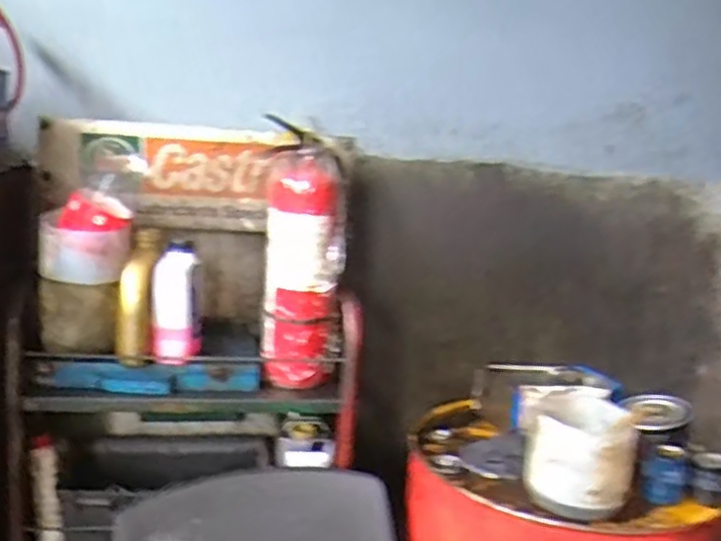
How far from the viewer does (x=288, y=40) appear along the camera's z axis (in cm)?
174.6

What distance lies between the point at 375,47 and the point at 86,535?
1.239 metres

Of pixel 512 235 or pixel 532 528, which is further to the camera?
pixel 512 235

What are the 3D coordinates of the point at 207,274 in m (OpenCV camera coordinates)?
(-0.352, 0.010, 1.635)

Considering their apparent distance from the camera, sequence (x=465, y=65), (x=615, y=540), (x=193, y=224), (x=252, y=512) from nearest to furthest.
1. (x=615, y=540)
2. (x=252, y=512)
3. (x=193, y=224)
4. (x=465, y=65)

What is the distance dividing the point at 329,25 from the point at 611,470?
1.168m

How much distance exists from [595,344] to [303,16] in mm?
1121

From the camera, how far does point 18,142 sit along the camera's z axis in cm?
143.4

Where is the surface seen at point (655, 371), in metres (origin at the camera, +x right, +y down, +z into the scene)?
(0.756, 0.260, 1.820)

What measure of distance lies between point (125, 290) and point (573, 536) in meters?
0.865

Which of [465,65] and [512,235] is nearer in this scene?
[465,65]

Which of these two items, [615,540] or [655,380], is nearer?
[615,540]

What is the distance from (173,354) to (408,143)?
32.08 inches

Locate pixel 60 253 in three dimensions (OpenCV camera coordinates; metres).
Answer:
(-0.528, -0.030, 1.248)

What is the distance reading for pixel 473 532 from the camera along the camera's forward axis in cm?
118.8

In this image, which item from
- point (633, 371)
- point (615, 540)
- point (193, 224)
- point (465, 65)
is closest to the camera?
point (615, 540)

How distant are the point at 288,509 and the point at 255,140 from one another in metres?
0.715

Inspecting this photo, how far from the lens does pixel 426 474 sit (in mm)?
1269

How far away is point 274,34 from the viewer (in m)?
1.749

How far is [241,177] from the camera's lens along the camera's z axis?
146.9 centimetres

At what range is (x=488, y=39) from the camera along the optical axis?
1.674m

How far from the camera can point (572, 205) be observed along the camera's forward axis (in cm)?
175.8

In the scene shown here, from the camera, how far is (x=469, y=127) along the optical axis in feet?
5.711
